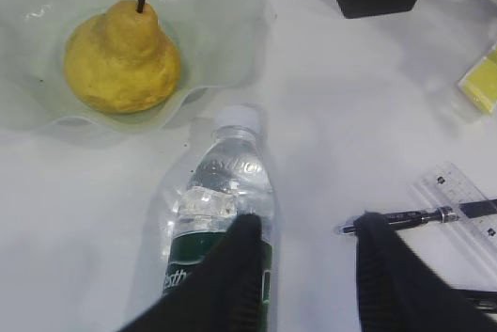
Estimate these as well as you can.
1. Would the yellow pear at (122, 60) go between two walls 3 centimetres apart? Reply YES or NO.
NO
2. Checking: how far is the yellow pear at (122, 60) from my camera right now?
Maybe 29.1 centimetres.
